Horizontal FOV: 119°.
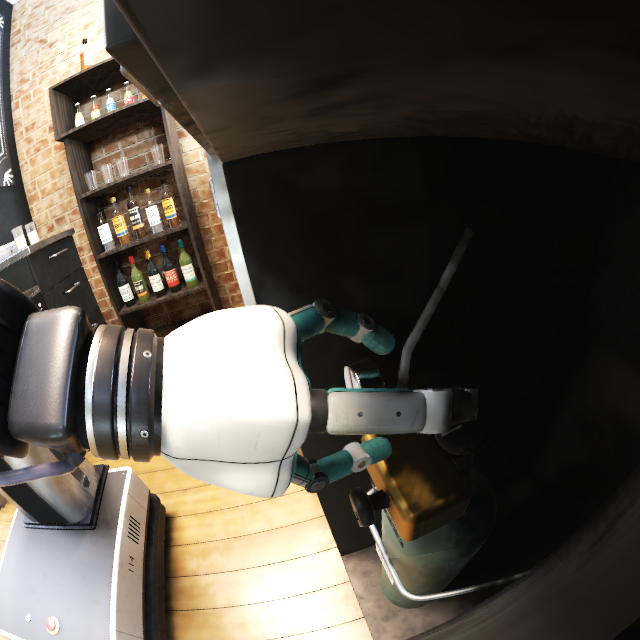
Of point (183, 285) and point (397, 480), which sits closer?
point (397, 480)

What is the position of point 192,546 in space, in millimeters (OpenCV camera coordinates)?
(-375, 667, 682)

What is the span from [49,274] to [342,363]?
5.095 ft

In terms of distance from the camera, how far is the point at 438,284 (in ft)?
0.965

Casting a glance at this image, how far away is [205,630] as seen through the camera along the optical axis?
451mm

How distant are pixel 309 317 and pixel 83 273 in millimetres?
1860

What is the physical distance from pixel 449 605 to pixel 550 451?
44.7 cm

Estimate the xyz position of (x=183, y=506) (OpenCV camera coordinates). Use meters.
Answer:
(-0.446, 0.609, 0.811)

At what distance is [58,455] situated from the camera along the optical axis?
491mm

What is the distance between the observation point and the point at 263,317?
0.126m

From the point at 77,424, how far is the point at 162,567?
88.2cm

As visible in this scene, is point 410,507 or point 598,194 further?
point 598,194

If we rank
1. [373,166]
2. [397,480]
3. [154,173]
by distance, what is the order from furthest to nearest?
[154,173]
[373,166]
[397,480]

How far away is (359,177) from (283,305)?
0.132 meters

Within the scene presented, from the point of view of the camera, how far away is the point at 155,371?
10.4 centimetres

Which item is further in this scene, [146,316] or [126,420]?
[146,316]

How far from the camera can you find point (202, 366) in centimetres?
10.7

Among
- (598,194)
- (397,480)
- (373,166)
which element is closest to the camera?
(397,480)

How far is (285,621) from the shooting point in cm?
48.4

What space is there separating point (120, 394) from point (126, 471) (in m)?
0.832

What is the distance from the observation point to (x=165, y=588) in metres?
0.543

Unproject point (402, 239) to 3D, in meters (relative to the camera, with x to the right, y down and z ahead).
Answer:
(0.078, -0.076, 0.279)

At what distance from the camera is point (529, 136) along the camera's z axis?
0.187m
